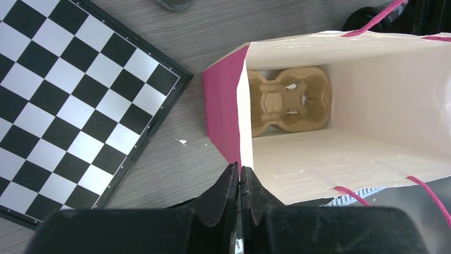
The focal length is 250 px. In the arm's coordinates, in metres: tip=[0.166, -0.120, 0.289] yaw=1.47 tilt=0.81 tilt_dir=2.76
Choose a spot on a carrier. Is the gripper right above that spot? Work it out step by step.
Carrier: at (289, 100)
Going straight down, the gripper lands at: (194, 132)
Offset right in the image: about 0.156 m
Offset up in the image: about 0.054 m
Image right, in the arm's axes = (cos(yaw), sin(yaw)) = (cos(1.47), sin(1.47)) = (0.101, 0.995)
Image up, in the arm's axes = (-sin(yaw), cos(yaw)) = (-0.995, 0.101)
Move = offset right * image right + offset up * image up = 0.156 * (0.101, 0.995) + 0.054 * (-0.995, 0.101) = (-0.038, 0.161) m
Goal = tip + move = (0.166, -0.120) + (-0.038, 0.161) = (0.128, 0.041) m
Distance to move = sqrt((-0.038)^2 + 0.161^2) = 0.165 m
Lined up (within 0.02 m)? 0.165 >= 0.02, so no
